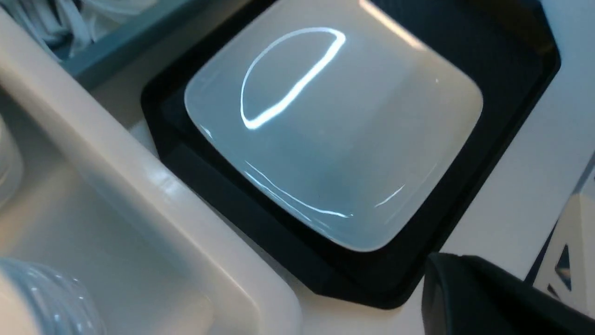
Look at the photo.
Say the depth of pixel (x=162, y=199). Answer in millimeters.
approximately 225 millimeters
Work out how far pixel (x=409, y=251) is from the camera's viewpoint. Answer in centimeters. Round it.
approximately 39 centimeters
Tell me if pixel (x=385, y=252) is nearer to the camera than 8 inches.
no
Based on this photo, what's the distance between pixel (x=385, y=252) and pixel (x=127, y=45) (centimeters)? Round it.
approximately 28 centimeters
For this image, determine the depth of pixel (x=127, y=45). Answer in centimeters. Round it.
approximately 32 centimeters
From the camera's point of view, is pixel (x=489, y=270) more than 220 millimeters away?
no
